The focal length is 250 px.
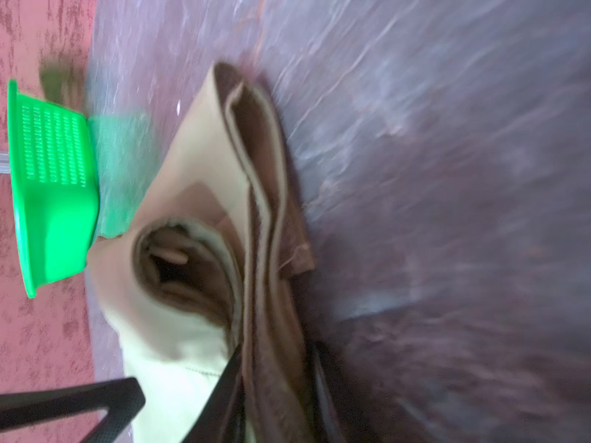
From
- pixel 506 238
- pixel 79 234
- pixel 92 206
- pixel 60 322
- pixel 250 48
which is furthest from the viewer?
pixel 60 322

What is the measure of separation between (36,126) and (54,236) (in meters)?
0.162

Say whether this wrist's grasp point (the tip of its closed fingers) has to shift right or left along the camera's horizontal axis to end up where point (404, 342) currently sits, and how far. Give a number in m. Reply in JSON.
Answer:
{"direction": "right", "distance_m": 0.040}

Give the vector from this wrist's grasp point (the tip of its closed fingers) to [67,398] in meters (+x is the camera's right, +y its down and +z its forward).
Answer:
(-0.092, 0.025, 0.009)

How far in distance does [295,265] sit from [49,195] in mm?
430

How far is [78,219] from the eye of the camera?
1.236 ft

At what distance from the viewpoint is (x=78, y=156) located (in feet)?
1.258

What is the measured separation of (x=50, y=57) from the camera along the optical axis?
0.397m

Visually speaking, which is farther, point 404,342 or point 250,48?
point 250,48

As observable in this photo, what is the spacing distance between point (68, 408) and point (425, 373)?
0.474 feet

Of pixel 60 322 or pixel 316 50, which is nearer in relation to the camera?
pixel 316 50

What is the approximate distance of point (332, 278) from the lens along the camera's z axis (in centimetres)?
9.2

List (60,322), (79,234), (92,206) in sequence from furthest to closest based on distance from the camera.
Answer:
(60,322)
(79,234)
(92,206)

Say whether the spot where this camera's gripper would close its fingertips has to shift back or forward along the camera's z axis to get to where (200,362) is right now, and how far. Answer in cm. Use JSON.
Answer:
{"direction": "forward", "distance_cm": 2.2}

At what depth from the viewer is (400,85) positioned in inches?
2.83

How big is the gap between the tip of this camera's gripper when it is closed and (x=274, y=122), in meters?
0.086

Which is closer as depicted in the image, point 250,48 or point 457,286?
point 457,286

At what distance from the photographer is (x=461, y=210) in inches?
2.56

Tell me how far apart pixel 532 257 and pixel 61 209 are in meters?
0.499

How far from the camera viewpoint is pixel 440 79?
0.216ft

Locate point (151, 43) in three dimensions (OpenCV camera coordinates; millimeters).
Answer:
(-120, -138, 195)

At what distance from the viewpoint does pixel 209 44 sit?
13.7cm

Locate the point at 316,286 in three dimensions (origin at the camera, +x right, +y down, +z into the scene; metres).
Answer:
(0.007, 0.023, 0.098)

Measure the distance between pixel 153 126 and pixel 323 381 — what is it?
0.718 feet

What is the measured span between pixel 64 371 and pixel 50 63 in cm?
63.5

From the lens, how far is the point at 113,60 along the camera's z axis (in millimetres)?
280

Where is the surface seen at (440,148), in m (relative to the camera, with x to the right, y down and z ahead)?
(0.037, -0.018, 0.067)
